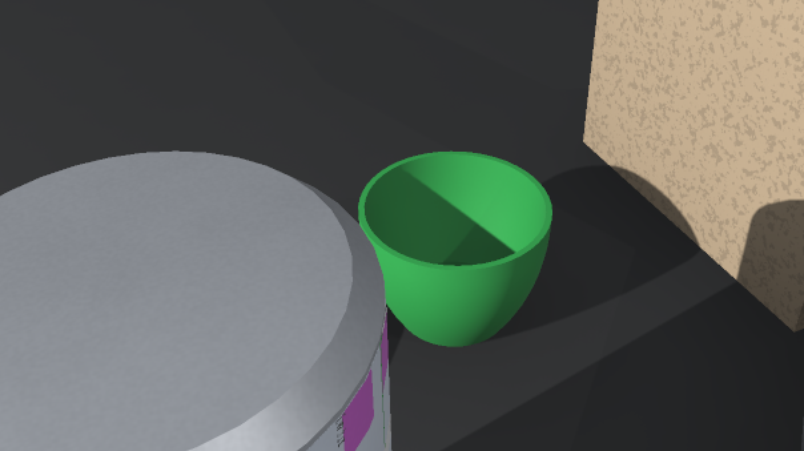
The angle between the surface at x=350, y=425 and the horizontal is 90 degrees.
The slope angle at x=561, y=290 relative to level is 0 degrees.
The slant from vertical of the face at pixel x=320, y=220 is 90 degrees.
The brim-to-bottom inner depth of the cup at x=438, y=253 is 3.6 cm.
